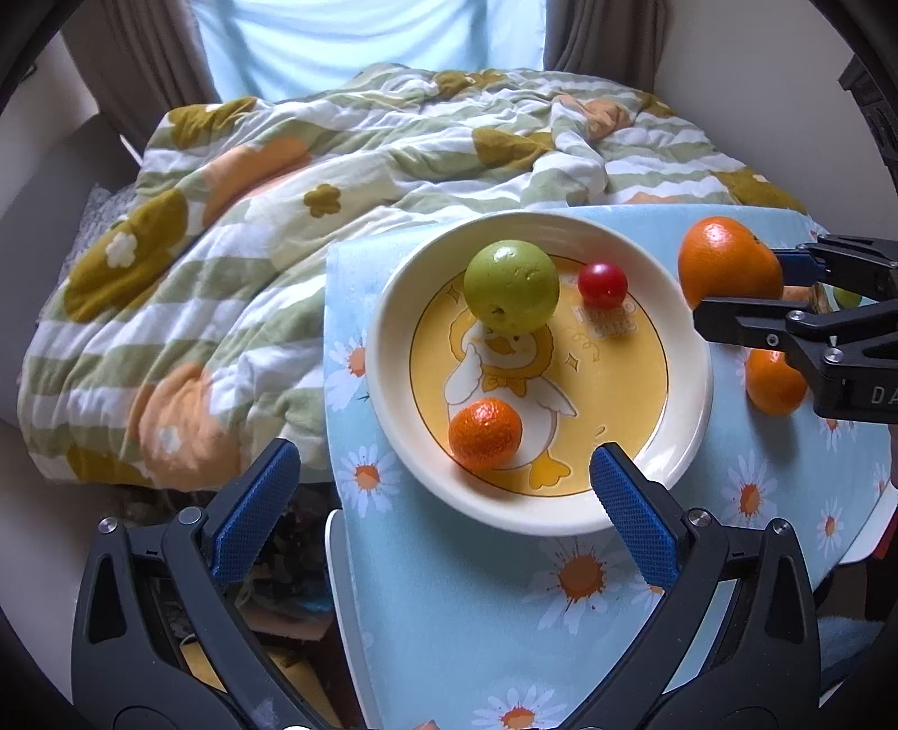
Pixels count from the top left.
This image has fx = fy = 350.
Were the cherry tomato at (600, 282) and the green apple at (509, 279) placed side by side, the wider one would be the green apple.
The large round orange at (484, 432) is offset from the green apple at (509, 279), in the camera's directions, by 0.6 inches to the left, 2.8 inches down and 0.7 inches back.
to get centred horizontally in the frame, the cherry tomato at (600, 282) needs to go left.
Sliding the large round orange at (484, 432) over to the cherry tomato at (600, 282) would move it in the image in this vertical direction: up.
